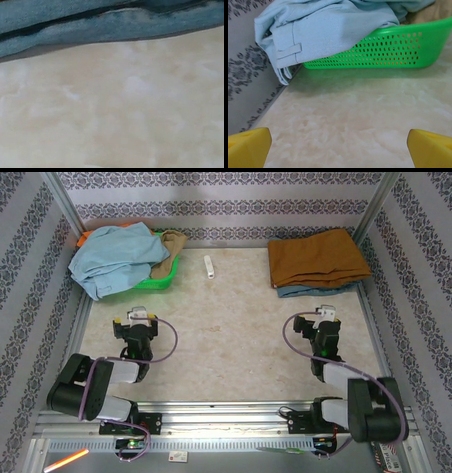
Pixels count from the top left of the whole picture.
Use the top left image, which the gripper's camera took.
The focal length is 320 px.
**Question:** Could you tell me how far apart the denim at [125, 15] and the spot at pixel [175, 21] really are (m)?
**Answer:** Close to 0.044 m.

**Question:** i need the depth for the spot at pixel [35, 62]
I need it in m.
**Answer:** 0.253 m from the camera.

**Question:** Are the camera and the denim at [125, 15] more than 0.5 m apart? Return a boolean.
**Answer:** False

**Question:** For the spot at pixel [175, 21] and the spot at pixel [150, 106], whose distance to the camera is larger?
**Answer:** The spot at pixel [175, 21] sits farther back.

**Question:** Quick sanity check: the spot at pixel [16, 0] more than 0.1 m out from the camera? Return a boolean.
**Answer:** True

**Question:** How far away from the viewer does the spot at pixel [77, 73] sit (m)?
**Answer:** 0.247 m from the camera.

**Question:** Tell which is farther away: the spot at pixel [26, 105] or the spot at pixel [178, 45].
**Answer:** The spot at pixel [178, 45], it's more distant.

